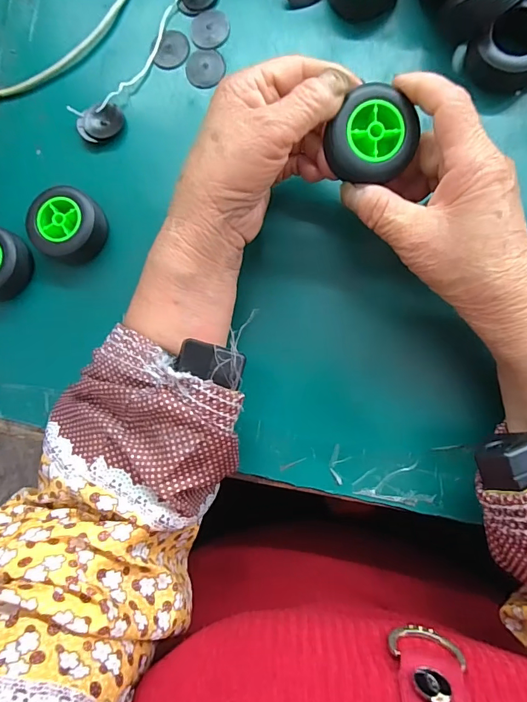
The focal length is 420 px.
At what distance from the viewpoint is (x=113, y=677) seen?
17.1 cm

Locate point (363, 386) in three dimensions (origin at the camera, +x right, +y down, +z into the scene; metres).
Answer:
(0.065, 0.023, 0.272)

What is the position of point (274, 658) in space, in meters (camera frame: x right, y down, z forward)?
(0.005, 0.128, 0.175)

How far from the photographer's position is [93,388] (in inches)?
8.56

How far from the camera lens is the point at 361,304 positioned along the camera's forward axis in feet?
0.905

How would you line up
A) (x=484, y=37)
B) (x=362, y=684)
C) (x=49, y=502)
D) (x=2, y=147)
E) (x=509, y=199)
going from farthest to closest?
1. (x=2, y=147)
2. (x=484, y=37)
3. (x=49, y=502)
4. (x=509, y=199)
5. (x=362, y=684)

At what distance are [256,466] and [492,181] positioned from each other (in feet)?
0.662

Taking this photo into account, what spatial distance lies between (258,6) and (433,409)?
1.006 feet

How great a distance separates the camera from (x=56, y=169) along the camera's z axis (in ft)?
1.012

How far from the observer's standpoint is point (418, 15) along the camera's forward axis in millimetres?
288

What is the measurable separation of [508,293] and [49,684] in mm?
247

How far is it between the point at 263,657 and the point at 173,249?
0.192m

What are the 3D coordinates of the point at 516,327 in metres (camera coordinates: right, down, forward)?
(0.122, -0.012, 0.203)

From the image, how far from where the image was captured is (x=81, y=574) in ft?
0.598

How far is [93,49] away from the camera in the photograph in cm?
31.3

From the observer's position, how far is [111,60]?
1.009 feet

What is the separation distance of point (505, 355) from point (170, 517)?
185 mm

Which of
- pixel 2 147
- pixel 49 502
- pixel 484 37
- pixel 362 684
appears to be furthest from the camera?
pixel 2 147

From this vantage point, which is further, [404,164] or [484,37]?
[484,37]

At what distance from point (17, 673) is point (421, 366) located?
0.811 feet

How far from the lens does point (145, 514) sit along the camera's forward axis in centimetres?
19.9

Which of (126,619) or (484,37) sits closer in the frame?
(126,619)

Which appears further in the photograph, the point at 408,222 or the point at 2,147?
the point at 2,147
